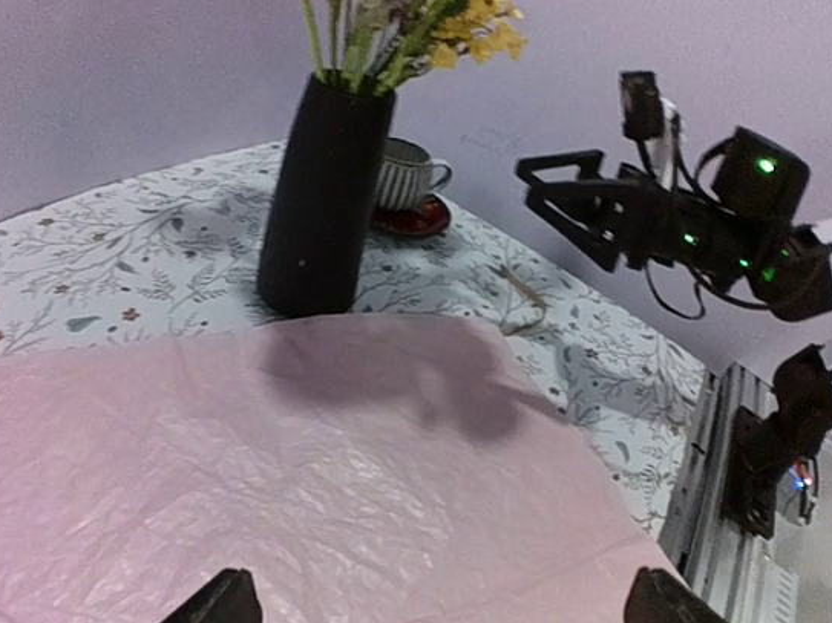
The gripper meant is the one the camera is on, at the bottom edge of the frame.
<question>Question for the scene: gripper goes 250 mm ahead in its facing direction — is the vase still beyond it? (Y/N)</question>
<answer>Y</answer>
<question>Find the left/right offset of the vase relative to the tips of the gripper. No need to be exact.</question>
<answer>left: 98 mm</answer>
